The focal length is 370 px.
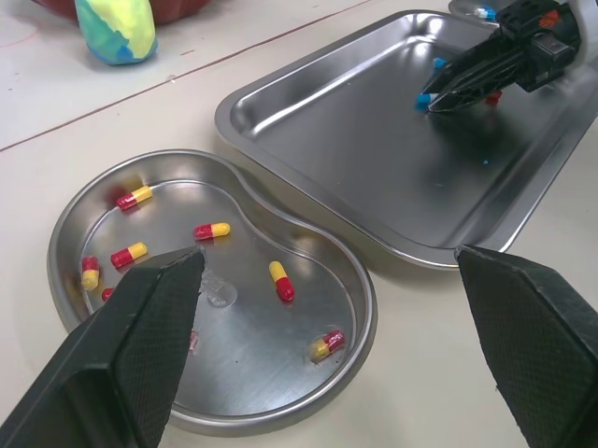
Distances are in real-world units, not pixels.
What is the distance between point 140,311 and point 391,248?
5.45 inches

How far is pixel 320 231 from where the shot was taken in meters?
0.188

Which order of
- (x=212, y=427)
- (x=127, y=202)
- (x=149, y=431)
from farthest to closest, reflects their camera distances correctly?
(x=127, y=202) → (x=212, y=427) → (x=149, y=431)

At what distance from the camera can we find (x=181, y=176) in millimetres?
236

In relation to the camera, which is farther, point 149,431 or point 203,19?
point 203,19

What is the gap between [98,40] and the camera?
1.010 ft

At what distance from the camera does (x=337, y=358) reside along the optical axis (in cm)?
16.5

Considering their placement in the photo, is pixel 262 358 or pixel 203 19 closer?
pixel 262 358

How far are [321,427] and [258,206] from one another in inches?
4.44

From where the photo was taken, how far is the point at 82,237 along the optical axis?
7.88 inches

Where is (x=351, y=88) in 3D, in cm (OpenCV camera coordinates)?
(4.6, -12.4, 32.6)

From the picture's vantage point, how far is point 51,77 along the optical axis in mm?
324

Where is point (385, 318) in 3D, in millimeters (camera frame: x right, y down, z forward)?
(41, 44, 177)

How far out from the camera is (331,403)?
0.501 ft

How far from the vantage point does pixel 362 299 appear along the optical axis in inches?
6.72

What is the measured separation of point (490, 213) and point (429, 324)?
91 mm

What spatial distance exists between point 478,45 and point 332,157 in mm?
158

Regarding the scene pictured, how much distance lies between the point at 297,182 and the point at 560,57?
0.207 metres

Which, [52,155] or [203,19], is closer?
[52,155]

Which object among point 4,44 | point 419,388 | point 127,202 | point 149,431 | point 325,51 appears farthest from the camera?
point 4,44

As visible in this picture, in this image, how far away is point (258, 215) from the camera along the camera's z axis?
0.209 metres

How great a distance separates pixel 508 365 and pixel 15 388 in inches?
7.28

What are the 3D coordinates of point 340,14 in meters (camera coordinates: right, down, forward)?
(0.048, -0.253, 0.432)
